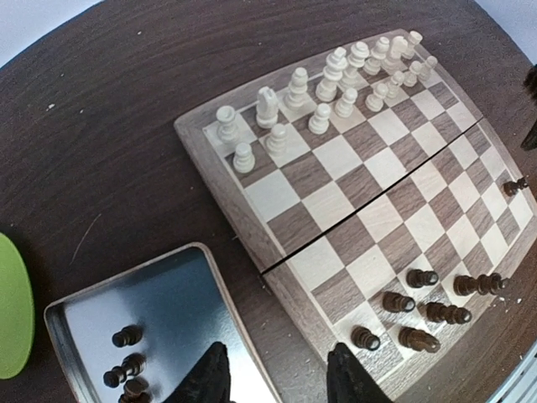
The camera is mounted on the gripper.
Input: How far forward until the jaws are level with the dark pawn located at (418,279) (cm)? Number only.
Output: 8.5
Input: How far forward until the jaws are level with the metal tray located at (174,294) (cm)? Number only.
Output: 9.7
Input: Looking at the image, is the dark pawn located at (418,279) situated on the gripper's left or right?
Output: right
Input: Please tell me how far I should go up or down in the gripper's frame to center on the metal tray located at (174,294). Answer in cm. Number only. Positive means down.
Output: 5.9
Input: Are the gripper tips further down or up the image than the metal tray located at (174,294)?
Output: down
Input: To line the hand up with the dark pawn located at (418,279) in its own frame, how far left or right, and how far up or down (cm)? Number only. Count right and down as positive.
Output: (10.2, 3.6)
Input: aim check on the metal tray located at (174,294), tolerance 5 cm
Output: no
